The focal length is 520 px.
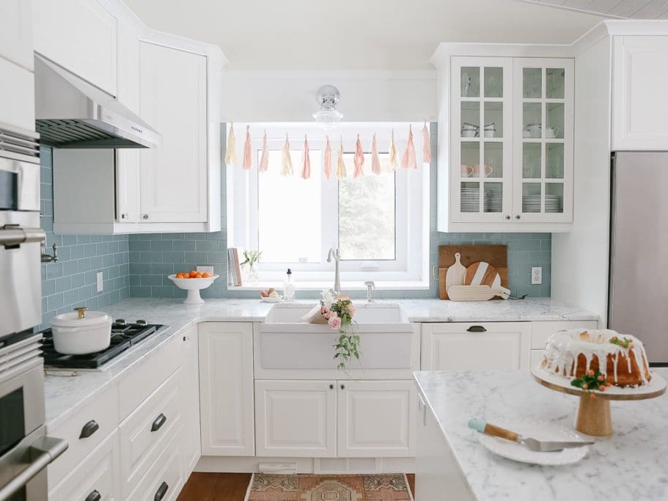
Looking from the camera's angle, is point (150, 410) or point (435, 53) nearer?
point (150, 410)

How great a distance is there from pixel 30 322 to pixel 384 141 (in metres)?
2.77

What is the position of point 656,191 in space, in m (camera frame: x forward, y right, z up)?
(2.62, 1.63, 0.30)

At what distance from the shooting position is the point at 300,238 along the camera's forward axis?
12.1 ft

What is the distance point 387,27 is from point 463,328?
183 cm

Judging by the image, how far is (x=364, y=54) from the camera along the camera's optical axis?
3250 millimetres

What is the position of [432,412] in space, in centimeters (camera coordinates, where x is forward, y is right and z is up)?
(144, 28, -45)

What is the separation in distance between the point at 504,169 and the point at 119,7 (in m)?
2.20

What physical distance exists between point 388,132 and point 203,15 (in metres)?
1.37

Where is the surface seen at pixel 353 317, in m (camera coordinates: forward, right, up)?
(2.67, 0.10, -0.34)

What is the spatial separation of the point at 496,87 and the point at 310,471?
2.46m

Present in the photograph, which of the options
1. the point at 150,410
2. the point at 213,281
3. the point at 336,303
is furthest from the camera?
the point at 213,281

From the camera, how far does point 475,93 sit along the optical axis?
3047 millimetres

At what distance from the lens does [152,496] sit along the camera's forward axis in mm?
2117

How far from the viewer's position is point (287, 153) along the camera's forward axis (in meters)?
3.45

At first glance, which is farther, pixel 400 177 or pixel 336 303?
pixel 400 177

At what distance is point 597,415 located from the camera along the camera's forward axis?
1.26 meters

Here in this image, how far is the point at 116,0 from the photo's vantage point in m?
2.32

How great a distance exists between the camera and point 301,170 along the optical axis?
3514 mm

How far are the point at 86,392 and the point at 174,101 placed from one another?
1.77 m

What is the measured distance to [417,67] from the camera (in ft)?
10.8

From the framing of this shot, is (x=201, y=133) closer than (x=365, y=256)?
Yes

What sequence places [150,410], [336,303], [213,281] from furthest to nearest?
[213,281] > [336,303] > [150,410]
